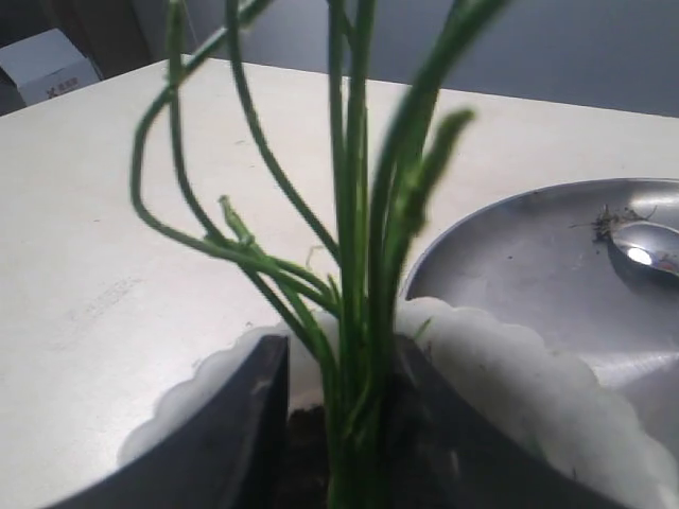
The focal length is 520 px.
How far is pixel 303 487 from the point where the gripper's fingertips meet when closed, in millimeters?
47

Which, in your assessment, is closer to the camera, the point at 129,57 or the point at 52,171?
the point at 52,171

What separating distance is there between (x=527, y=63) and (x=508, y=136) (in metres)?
0.386

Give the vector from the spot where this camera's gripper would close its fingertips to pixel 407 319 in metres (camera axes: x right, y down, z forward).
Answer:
(0.021, -0.006, 0.036)

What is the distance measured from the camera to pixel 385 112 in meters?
0.526

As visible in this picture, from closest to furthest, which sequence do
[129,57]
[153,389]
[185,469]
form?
1. [185,469]
2. [153,389]
3. [129,57]

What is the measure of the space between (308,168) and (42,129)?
1.285 ft

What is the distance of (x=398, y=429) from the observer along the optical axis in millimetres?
97

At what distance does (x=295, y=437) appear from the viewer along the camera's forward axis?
0.154 m

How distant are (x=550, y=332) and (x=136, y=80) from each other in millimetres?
709

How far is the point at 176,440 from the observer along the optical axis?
2.94 inches

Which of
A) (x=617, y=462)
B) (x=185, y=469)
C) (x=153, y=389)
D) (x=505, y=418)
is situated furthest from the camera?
(x=153, y=389)

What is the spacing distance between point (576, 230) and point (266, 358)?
26.4 centimetres

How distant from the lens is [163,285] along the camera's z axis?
331 millimetres

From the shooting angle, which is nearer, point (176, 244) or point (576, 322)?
point (576, 322)

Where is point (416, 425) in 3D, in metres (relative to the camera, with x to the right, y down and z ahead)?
(0.012, 0.030, 0.083)

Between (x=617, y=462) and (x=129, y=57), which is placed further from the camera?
(x=129, y=57)

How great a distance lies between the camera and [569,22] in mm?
706

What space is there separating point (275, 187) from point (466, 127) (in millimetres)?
179

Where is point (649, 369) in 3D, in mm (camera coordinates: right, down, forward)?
(136, 60, 230)

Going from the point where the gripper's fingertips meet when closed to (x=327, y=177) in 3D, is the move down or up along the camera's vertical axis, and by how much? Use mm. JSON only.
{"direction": "up", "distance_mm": 77}

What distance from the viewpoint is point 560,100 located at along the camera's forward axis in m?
0.759

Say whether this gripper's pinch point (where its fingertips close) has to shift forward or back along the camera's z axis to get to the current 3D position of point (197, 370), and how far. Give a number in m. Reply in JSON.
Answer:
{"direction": "forward", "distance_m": 0.026}

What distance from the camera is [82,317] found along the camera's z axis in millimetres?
315

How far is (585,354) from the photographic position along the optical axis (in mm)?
242

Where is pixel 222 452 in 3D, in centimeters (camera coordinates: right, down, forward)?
(-1.6, 3.0, 7.1)

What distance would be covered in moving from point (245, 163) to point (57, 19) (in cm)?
158.9
